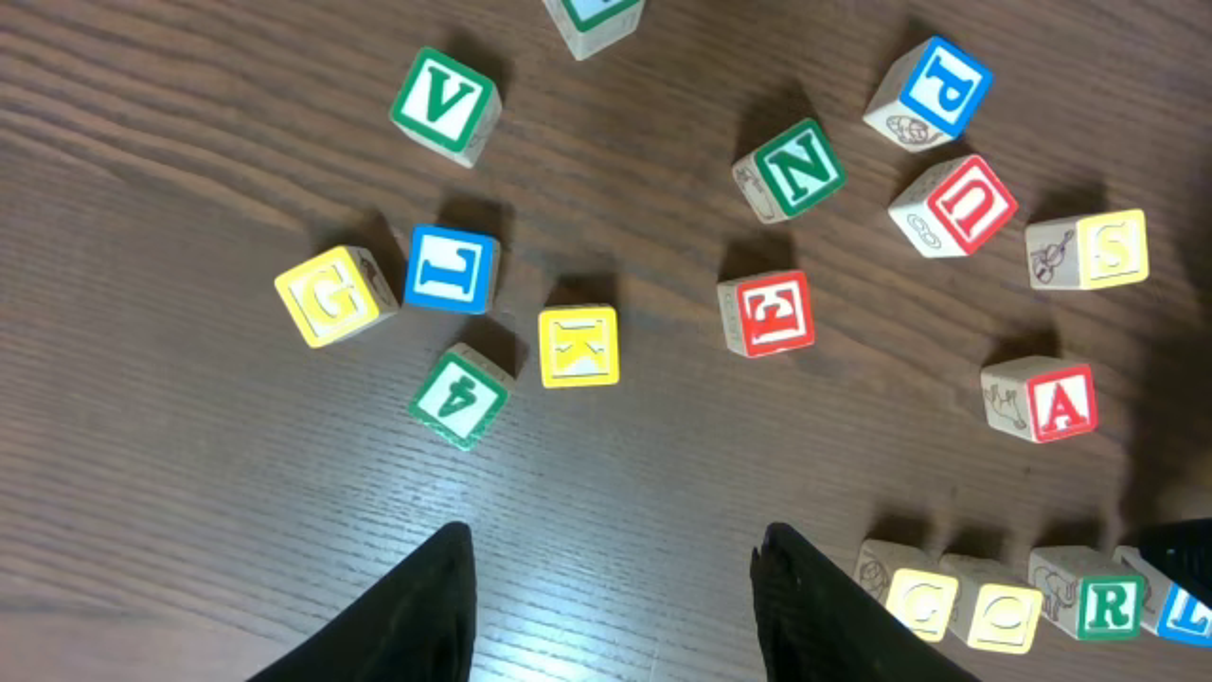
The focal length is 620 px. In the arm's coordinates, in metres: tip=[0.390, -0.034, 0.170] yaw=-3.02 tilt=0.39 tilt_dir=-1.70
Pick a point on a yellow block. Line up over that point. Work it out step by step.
Yellow block: at (1112, 249)
Going straight down, the gripper lands at: (567, 387)
Gap right in the image ~ 0.224 m
Gap up in the image ~ 0.062 m
Image right, in the arm's axes = (cos(yaw), sin(yaw)) = (cos(-3.02), sin(-3.02)) = (-0.993, -0.121)
Image up, in the arm's axes = (-sin(yaw), cos(yaw)) = (0.121, -0.993)
Move = gap right * image right + gap up * image up = 0.224 * (-0.993, -0.121) + 0.062 * (0.121, -0.993) = (-0.215, -0.089) m
Goal = tip + move = (0.390, -0.034) + (-0.215, -0.089) = (0.175, -0.123) m
Length of the move = sqrt((-0.215)**2 + (-0.089)**2) = 0.233 m
Lined up already (within 0.02 m)? 0.233 >= 0.02, so no
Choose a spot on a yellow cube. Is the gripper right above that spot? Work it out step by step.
Yellow cube: at (578, 328)
Going straight down, the gripper lands at: (567, 387)
Gap right in the image ~ 0.003 m
Gap up in the image ~ 0.028 m
Image right, in the arm's axes = (cos(yaw), sin(yaw)) = (cos(-3.02), sin(-3.02)) = (-0.993, -0.121)
Image up, in the arm's axes = (-sin(yaw), cos(yaw)) = (0.121, -0.993)
Move = gap right * image right + gap up * image up = 0.003 * (-0.993, -0.121) + 0.028 * (0.121, -0.993) = (0.000, -0.028) m
Goal = tip + move = (0.390, -0.034) + (0.000, -0.028) = (0.390, -0.062) m
Length of the move = sqrt(0.000**2 + (-0.028)**2) = 0.028 m
Lined up (within 0.02 m)? 0.028 >= 0.02, so no
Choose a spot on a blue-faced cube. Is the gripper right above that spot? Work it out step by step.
Blue-faced cube: at (936, 84)
Going straight down, the gripper lands at: (567, 387)
Gap right in the image ~ 0.142 m
Gap up in the image ~ 0.125 m
Image right, in the arm's axes = (cos(yaw), sin(yaw)) = (cos(-3.02), sin(-3.02)) = (-0.993, -0.121)
Image up, in the arm's axes = (-sin(yaw), cos(yaw)) = (0.121, -0.993)
Move = gap right * image right + gap up * image up = 0.142 * (-0.993, -0.121) + 0.125 * (0.121, -0.993) = (-0.126, -0.141) m
Goal = tip + move = (0.390, -0.034) + (-0.126, -0.141) = (0.264, -0.175) m
Length of the move = sqrt((-0.126)**2 + (-0.141)**2) = 0.189 m
Lined up (within 0.02 m)? 0.189 >= 0.02, so no
